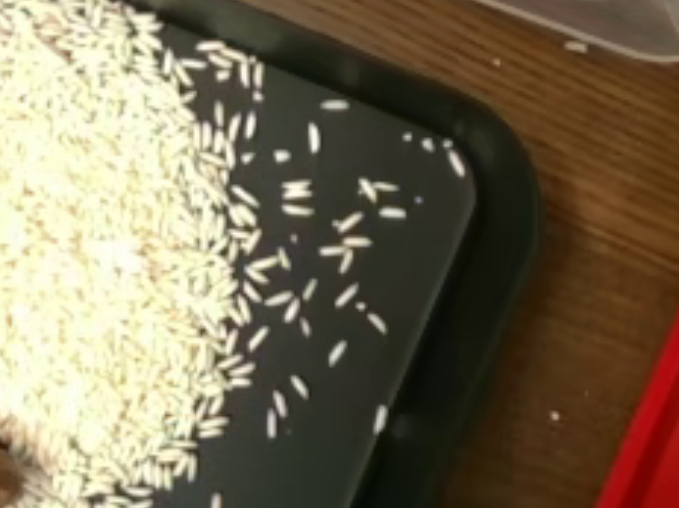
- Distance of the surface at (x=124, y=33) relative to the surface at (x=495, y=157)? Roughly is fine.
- about 9cm
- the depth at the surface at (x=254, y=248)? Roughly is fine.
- about 23cm
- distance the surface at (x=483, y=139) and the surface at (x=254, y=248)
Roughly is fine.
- about 6cm
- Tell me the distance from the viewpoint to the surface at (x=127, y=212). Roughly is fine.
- about 23cm
